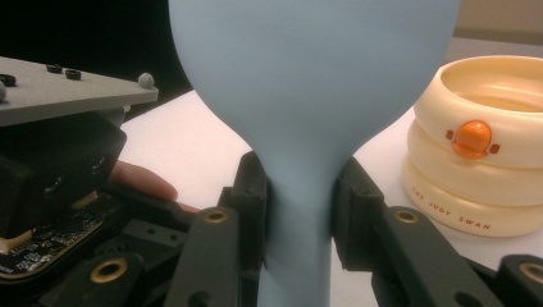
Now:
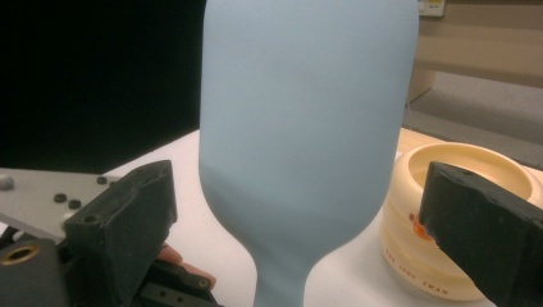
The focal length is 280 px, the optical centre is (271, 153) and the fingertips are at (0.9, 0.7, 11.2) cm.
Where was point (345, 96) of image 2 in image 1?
out of view
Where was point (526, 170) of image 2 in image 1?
out of view
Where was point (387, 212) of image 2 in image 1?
[413, 139]
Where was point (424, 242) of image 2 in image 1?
[464, 167]
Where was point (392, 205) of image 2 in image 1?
[420, 127]
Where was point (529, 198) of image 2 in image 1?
out of view
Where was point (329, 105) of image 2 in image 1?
out of view
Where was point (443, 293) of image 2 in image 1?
[484, 228]
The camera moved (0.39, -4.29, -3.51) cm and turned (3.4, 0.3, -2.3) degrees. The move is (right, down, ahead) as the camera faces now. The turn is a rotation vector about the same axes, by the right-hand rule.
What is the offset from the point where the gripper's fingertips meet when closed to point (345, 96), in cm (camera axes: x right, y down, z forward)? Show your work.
In image 1: out of view, so can't triangulate
Estimated depth ≈ 7.8 cm
Right of the camera = (x - centre x) · depth / focal length = (345 - 271) · 7.8 / 280 = 2.1 cm
Down from the camera = (y - centre y) · depth / focal length = (96 - 153) · 7.8 / 280 = -1.6 cm
From the fingertips = (right, down, depth) - fingertips = (2.1, -1.6, 7.8) - (0.9, 0.7, 11.2) = (1.2, -2.3, -3.4) cm
If I closed now, would that point be between the fingertips? no
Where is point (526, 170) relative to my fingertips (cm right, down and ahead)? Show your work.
In image 1: out of view, so can't triangulate
Estimated depth ≈ 20.1 cm
Right of the camera ≈ 18.6 cm
Down from the camera ≈ 1.3 cm
From the fingertips = (right, down, depth) - fingertips = (18.6, 1.3, 20.1) - (0.9, 0.7, 11.2) = (17.7, 0.6, 8.9) cm
If I closed now, would that point be between the fingertips? no
